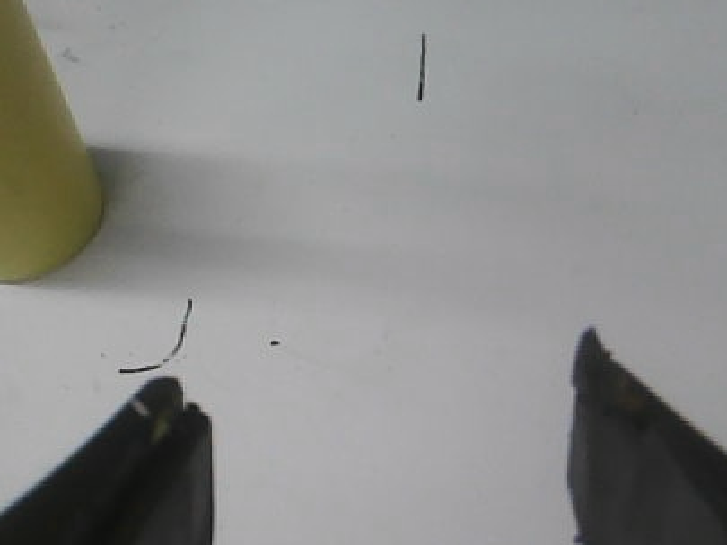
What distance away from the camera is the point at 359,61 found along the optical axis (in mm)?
392

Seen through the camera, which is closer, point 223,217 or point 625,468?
point 625,468

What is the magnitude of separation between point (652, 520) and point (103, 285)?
0.932ft

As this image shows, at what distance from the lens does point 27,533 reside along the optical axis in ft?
0.259

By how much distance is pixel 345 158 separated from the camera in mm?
371

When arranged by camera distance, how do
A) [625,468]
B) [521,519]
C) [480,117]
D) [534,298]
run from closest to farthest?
[625,468], [521,519], [534,298], [480,117]

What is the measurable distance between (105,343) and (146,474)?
0.252 metres

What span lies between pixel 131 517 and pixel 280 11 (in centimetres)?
34.7

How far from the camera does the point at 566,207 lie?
1.201ft

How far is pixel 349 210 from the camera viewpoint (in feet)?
1.183

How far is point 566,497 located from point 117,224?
0.648 ft

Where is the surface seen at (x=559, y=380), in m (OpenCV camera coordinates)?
(0.073, 0.040, 0.335)

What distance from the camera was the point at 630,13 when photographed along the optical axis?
412 millimetres

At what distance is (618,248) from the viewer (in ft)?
1.178

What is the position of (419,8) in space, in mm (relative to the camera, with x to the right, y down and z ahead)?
(26, -124, 407)

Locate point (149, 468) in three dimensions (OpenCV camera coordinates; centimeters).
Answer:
(-2.2, 2.0, 9.3)

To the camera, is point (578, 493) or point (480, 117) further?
point (480, 117)

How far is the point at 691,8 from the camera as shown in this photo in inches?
16.35

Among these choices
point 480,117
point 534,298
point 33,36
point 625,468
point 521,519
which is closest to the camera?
point 625,468

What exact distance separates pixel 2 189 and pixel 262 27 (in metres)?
0.158

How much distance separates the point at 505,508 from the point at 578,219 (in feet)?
0.396

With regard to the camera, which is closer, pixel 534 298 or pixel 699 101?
pixel 534 298

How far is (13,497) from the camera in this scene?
1.009 ft
